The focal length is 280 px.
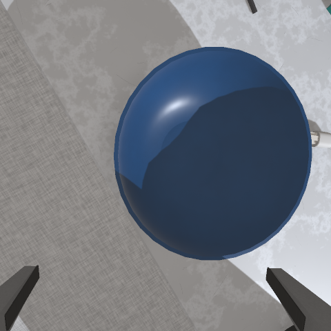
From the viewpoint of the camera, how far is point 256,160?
273mm

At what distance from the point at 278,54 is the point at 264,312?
0.267 metres

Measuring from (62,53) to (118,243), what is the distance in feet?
3.407

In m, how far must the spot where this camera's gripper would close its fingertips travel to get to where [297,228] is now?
0.230

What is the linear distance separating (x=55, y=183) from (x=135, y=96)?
998 millimetres

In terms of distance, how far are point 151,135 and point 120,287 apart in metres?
1.098

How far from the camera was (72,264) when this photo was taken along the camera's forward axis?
113.1 cm

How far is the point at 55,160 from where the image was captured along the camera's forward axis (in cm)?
109.0

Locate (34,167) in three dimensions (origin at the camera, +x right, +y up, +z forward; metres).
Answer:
(-0.513, -0.010, 1.069)

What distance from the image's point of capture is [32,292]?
1094mm

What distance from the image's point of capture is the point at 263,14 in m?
0.285

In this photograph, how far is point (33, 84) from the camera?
105.2 centimetres

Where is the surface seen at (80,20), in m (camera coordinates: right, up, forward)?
(-0.073, 0.125, 0.239)

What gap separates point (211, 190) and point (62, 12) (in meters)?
0.207

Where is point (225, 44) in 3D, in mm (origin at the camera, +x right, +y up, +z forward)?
(58, 117, 276)

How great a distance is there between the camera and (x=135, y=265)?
1.203 metres

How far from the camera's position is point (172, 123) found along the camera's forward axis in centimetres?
26.1

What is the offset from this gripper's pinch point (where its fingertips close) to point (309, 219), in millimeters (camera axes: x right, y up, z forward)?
(160, -8, 181)

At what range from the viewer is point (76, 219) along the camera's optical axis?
1125 mm

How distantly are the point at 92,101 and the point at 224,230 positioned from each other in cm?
16.3
